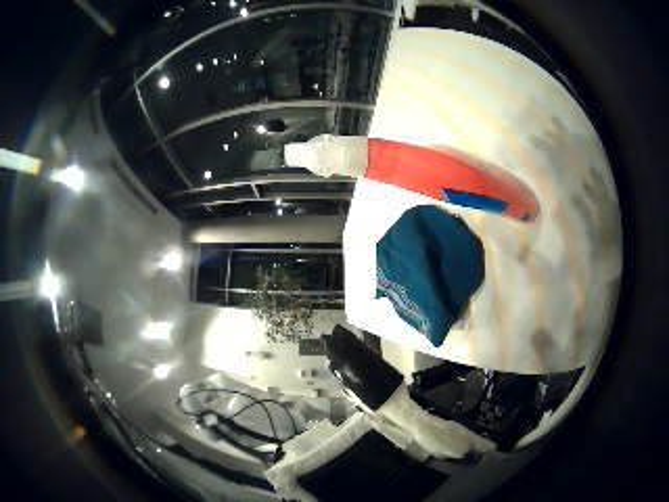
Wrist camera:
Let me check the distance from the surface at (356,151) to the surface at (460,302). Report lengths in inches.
Around 10.5 inches, point to point.
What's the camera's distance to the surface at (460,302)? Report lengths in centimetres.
Roughly 20.1 centimetres.
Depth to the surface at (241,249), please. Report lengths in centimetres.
Its depth is about 371.8 centimetres.
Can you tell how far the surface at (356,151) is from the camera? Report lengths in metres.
Around 0.103 metres.
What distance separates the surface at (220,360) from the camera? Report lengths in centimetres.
Maybe 257.5 centimetres.
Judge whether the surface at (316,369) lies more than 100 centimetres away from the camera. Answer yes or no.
yes
